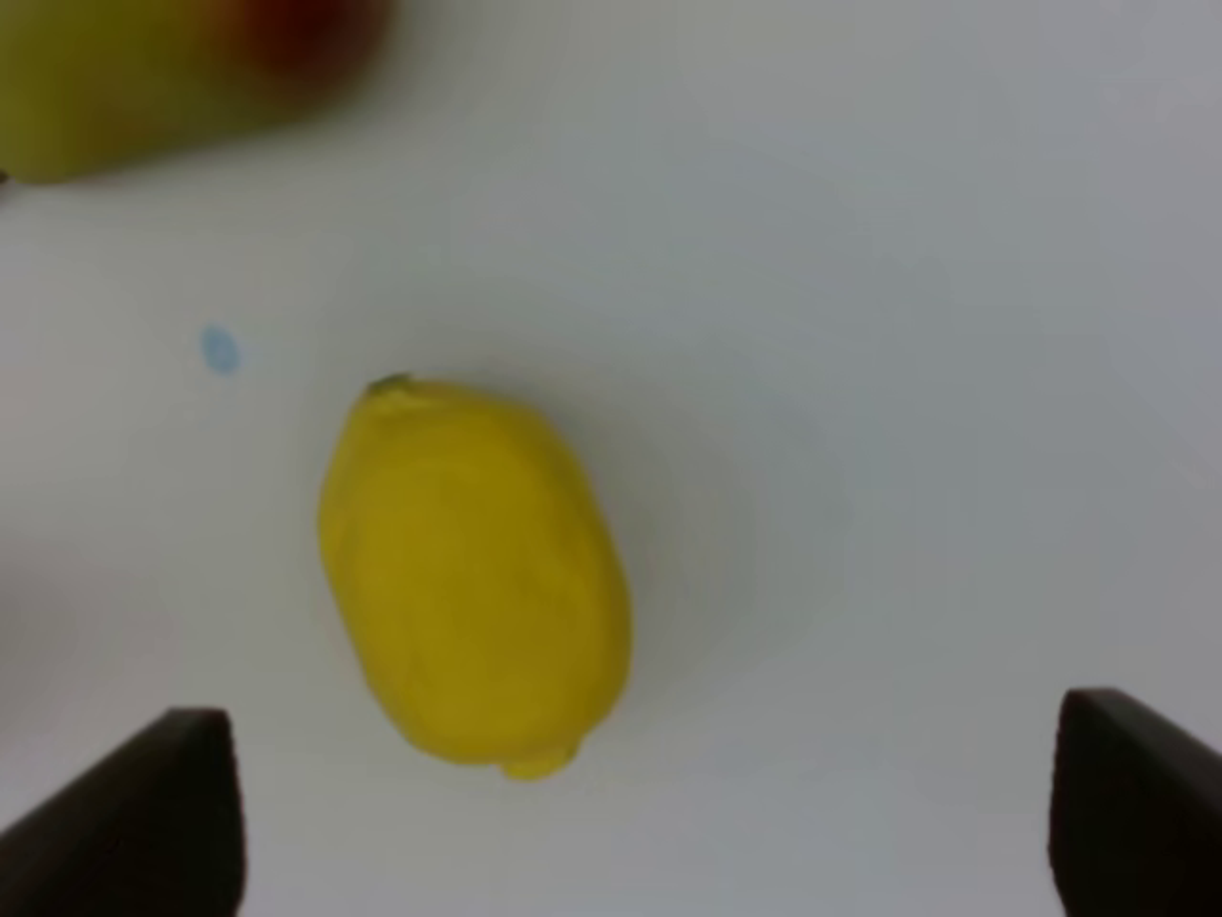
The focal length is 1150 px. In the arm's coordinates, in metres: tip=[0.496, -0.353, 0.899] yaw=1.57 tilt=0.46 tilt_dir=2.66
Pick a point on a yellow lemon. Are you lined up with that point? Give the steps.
Yellow lemon: pixel (474, 575)
Spot straight below the gripper: (509, 633)
Error right in the picture: about -0.007 m
Error up in the picture: about 0.011 m
Picture right, in the arm's axes = (cos(yaw), sin(yaw)) = (cos(1.57), sin(1.57)) = (0.001, 1.000)
Picture up, in the arm's axes = (-sin(yaw), cos(yaw)) = (-1.000, 0.001)
Move = error right * picture right + error up * picture up = -0.007 * (0.001, 1.000) + 0.011 * (-1.000, 0.001) = (-0.011, -0.007) m
Goal = tip + move = (0.496, -0.353) + (-0.011, -0.007) = (0.485, -0.360) m
Distance to move = sqrt((-0.011)^2 + (-0.007)^2) = 0.013 m
Lined up (within 0.02 m)? 0.013 < 0.02, so yes
